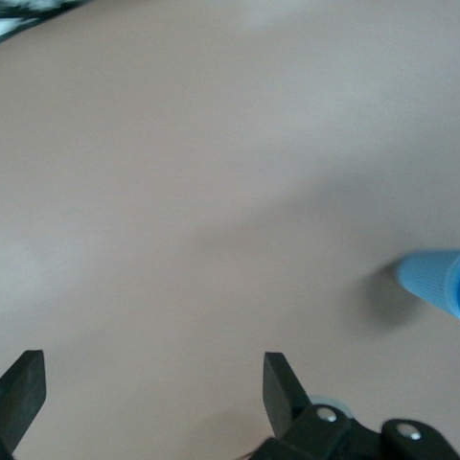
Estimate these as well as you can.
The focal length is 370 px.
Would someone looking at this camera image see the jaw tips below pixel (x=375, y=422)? No
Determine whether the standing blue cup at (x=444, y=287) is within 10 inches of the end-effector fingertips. No
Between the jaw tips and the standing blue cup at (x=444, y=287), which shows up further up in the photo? The standing blue cup at (x=444, y=287)
